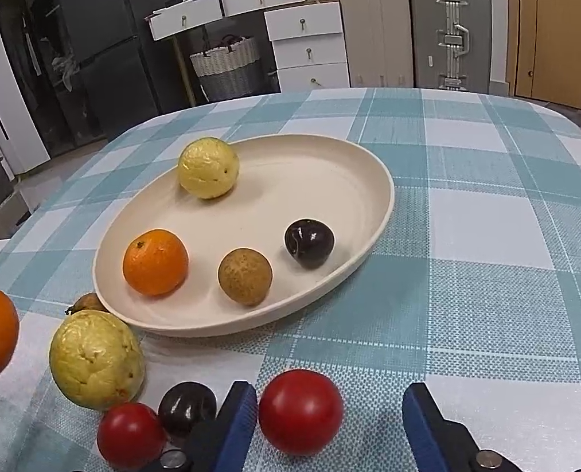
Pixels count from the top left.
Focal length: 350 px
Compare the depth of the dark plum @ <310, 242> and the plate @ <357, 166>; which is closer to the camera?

The dark plum

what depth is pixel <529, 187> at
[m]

About 0.212 m

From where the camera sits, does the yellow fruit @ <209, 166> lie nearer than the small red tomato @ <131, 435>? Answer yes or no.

No

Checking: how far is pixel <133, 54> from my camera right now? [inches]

About 61.8 in

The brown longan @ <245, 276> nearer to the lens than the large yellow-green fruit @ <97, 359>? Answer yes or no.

No

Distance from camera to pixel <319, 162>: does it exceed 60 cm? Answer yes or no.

No

